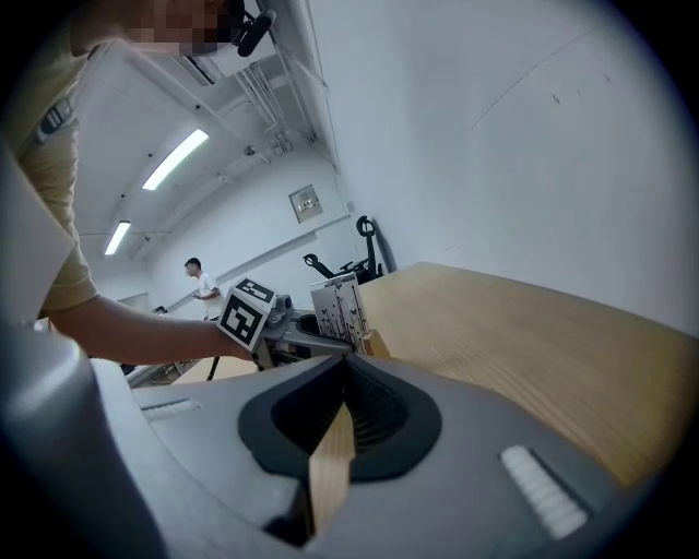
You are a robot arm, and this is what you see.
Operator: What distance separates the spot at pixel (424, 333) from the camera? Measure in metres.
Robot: Roughly 0.223 m.
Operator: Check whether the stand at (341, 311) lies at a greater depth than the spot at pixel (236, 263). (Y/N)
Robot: N.
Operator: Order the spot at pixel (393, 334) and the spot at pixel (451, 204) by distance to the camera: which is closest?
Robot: The spot at pixel (393, 334).
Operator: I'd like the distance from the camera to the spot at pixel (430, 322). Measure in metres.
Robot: Roughly 0.241 m.
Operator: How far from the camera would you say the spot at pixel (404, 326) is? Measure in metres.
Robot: Roughly 0.266 m.
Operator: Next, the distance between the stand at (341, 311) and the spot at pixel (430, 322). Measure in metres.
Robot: Roughly 0.149 m.
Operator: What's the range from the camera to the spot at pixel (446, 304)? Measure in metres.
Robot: Roughly 0.271 m.
